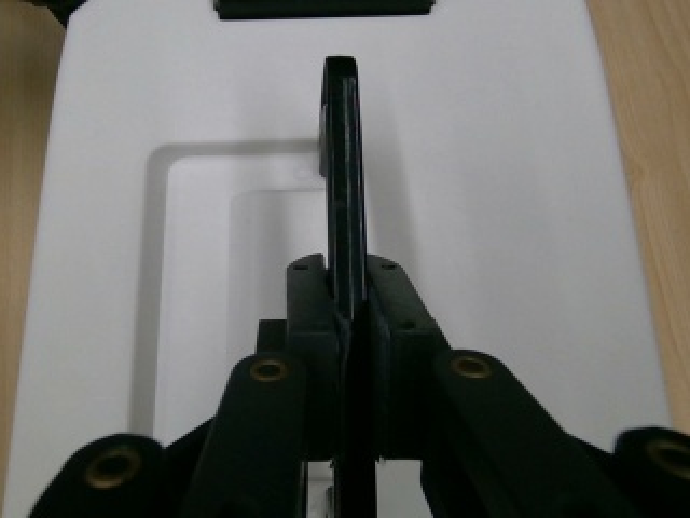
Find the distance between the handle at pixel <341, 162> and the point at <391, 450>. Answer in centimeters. Estimated: 5.5 centimeters.
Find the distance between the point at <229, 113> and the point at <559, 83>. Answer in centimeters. Estimated: 13.1 centimeters.
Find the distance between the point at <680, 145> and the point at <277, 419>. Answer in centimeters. Estimated: 35.2 centimeters.
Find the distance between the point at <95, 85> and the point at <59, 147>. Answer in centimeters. Estimated: 3.1 centimeters.
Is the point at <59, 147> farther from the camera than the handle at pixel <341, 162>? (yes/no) yes
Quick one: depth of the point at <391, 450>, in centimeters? The point at <391, 450> sits about 7.9 centimeters away.
